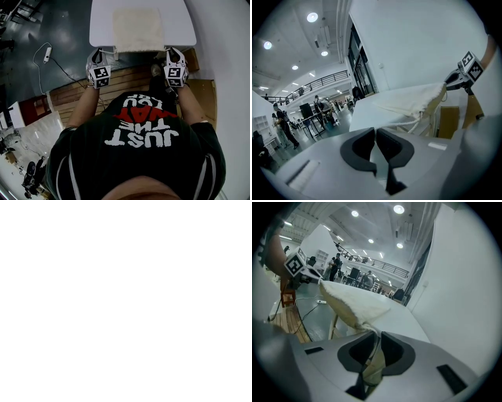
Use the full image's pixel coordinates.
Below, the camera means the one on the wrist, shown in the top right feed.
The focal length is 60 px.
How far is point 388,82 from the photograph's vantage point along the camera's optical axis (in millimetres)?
1060

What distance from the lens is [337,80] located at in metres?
5.118

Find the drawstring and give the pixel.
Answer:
(405,122)

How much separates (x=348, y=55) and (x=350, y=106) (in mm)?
4856

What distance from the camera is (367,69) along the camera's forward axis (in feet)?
7.860

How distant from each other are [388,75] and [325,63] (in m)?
7.221

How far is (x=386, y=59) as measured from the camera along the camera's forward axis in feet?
2.953

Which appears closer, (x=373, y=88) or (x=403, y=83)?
(x=403, y=83)

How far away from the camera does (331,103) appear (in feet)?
21.967

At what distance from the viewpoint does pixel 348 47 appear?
3708 millimetres

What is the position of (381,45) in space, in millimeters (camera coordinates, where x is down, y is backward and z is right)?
(-960, -849, 99)

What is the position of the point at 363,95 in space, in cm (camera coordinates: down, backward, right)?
(-22.9, -421.2, -87.6)

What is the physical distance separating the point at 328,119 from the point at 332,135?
86.1 cm

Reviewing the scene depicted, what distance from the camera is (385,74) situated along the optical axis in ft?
3.476

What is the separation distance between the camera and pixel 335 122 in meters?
2.263

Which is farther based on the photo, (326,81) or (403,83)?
(326,81)

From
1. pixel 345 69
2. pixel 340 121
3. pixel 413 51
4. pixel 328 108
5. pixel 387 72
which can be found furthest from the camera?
pixel 345 69

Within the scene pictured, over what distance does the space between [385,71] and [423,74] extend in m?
0.674
